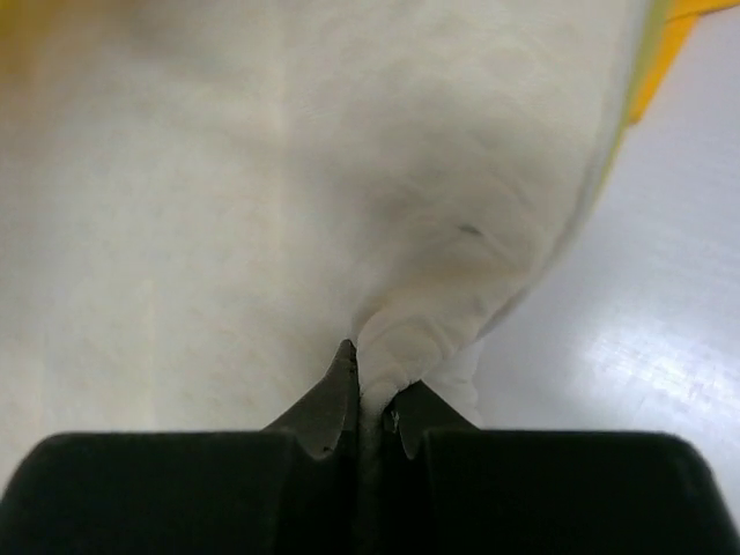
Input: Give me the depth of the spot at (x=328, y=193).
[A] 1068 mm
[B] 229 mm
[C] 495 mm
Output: B
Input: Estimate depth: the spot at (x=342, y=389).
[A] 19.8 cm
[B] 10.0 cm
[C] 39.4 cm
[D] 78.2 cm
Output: B
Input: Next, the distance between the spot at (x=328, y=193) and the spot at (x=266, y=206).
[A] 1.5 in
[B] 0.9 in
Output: A
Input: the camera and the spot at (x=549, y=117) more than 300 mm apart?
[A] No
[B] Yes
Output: A
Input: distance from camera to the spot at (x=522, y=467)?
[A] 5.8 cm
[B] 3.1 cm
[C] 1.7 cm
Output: B
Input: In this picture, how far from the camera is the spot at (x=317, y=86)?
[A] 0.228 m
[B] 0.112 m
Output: A
